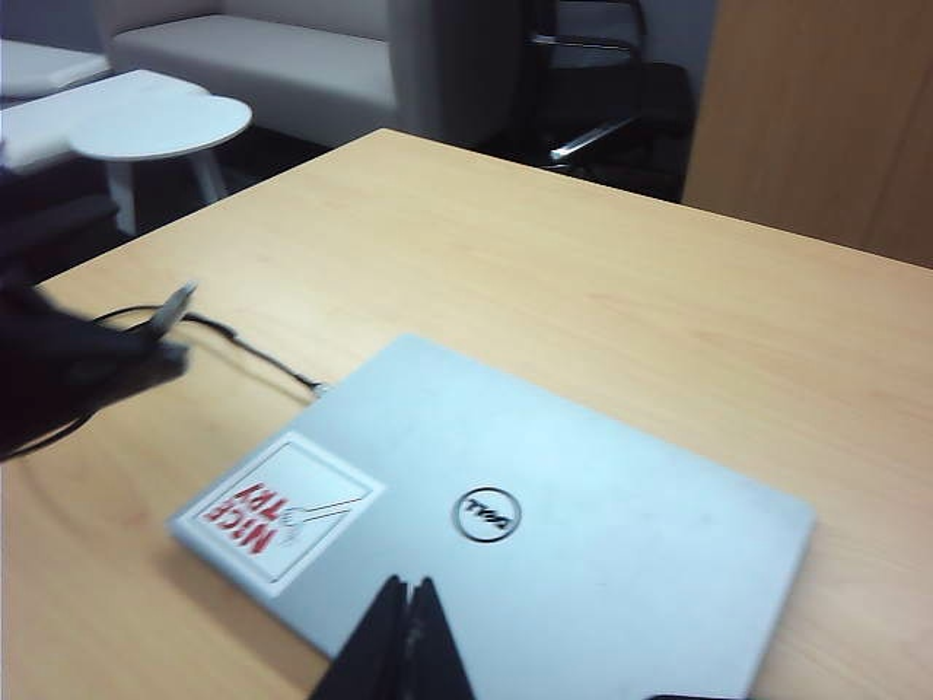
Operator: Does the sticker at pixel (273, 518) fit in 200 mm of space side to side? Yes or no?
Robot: Yes.
